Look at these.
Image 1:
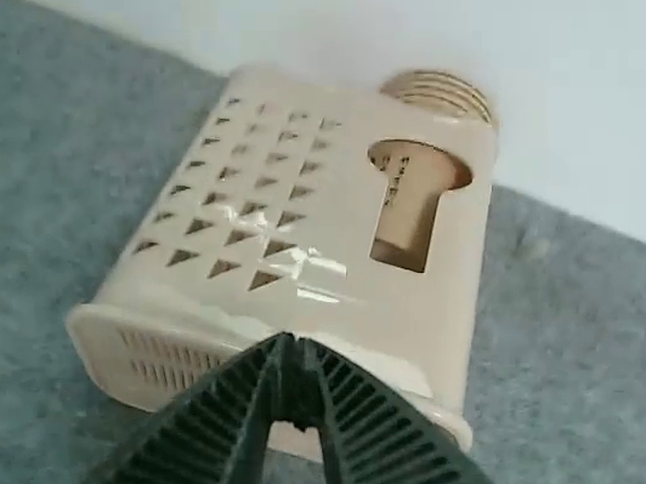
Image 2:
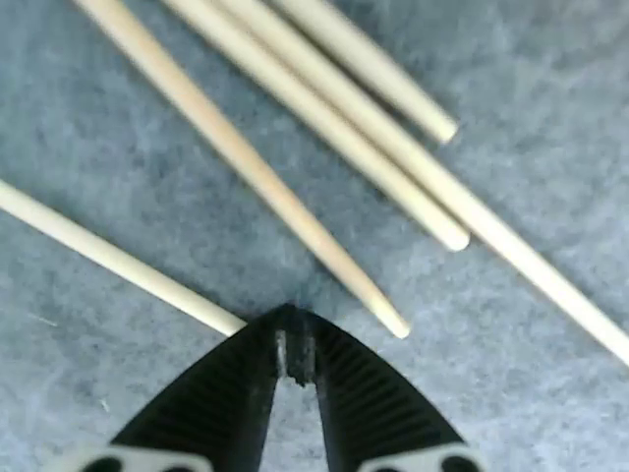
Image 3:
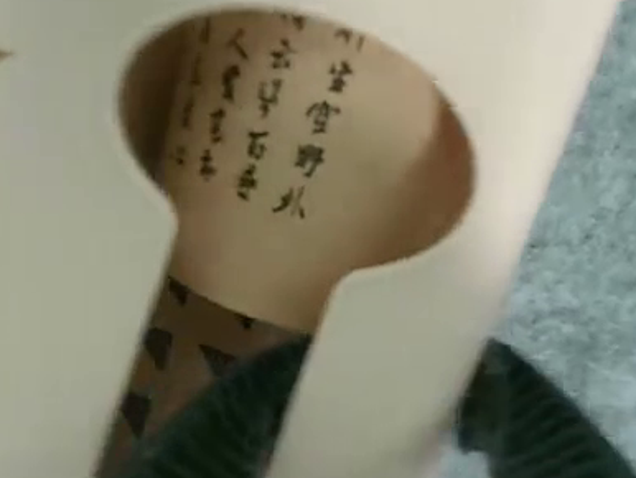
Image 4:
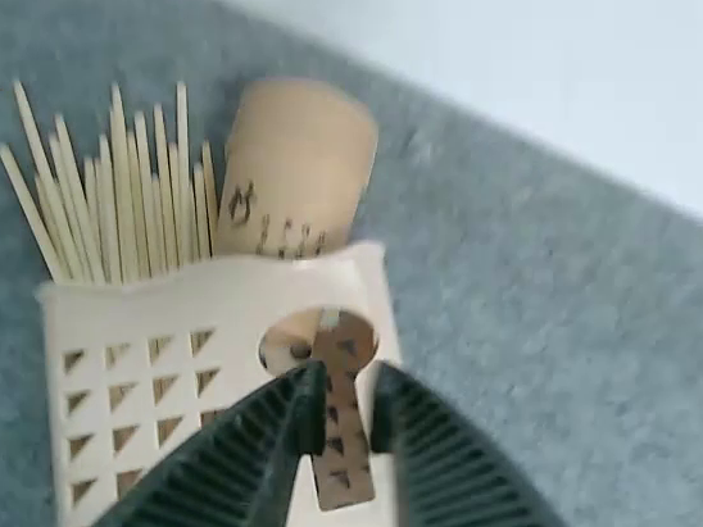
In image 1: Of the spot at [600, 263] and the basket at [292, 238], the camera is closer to the basket at [292, 238].
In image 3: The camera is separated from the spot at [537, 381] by 11 centimetres.
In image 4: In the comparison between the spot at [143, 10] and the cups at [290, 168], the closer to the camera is the cups at [290, 168].
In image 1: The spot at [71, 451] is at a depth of 22 centimetres.
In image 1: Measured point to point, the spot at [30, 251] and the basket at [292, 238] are 15 centimetres apart.
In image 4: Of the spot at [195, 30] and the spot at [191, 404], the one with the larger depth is the spot at [195, 30].
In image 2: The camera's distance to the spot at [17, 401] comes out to 14 centimetres.
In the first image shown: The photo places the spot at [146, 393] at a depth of 23 centimetres.
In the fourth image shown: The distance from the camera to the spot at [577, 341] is 34 centimetres.
